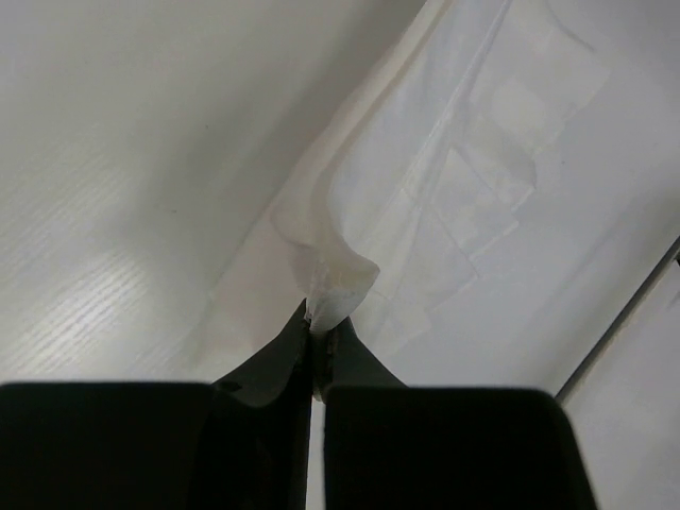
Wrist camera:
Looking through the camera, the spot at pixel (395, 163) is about 31 cm away.
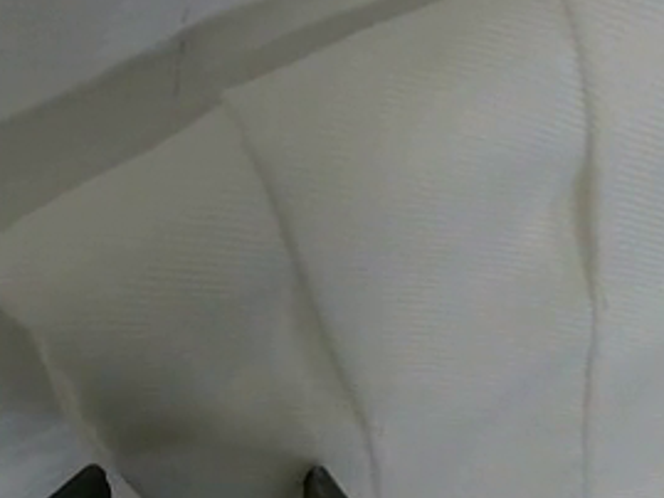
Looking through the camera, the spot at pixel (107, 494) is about 14 cm away.
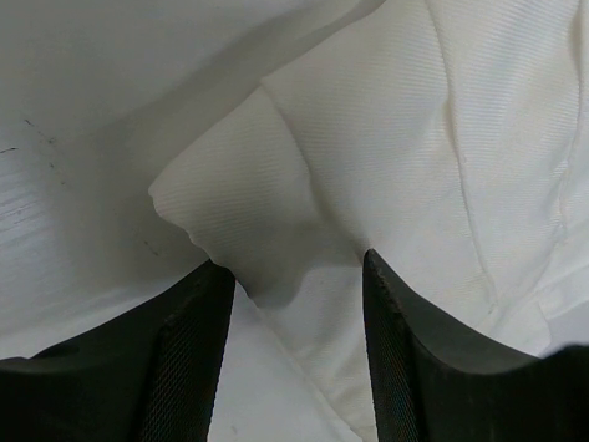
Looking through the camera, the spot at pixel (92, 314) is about 14 cm away.
